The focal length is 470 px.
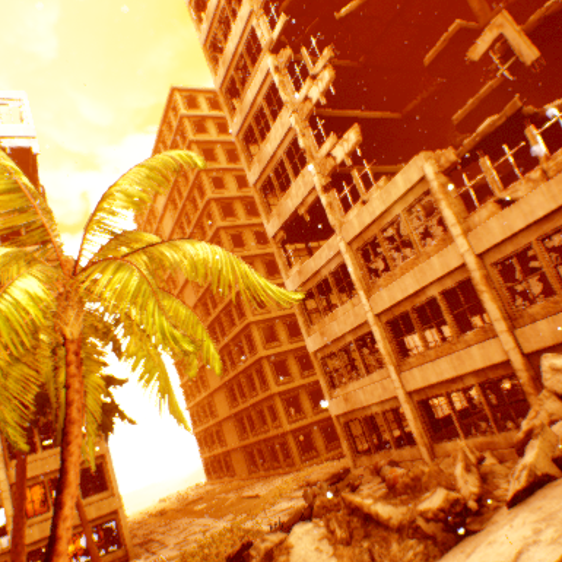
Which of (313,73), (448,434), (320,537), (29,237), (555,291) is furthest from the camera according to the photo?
(448,434)

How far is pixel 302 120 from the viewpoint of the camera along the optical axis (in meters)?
19.8

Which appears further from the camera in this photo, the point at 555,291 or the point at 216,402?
the point at 216,402

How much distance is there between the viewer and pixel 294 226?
23566 mm

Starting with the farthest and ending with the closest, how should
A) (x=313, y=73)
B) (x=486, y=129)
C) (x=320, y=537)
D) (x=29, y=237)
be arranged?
(x=313, y=73)
(x=486, y=129)
(x=320, y=537)
(x=29, y=237)

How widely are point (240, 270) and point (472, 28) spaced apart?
54.6ft

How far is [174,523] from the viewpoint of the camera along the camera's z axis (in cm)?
3257

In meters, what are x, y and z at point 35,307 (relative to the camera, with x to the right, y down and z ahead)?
(-3.05, 0.34, 5.89)

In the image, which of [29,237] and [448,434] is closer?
[29,237]

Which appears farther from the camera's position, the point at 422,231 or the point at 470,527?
the point at 422,231

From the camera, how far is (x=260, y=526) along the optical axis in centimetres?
1543

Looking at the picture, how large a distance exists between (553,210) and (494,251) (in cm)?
194

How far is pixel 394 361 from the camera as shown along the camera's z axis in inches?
663

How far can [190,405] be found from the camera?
185ft

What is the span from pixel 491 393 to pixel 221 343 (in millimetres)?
26095

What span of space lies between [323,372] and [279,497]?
22.6 feet

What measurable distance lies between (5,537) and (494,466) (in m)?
23.5

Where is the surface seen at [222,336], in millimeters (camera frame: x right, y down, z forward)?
(-5585, 5486, 45172)

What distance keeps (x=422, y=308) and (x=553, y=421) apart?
12734 millimetres

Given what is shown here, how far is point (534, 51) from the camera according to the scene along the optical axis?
13.6 metres

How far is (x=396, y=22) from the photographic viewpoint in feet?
70.5

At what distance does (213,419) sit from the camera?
4982 centimetres

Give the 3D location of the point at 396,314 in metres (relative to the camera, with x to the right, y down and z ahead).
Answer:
(4.14, 1.24, 16.53)
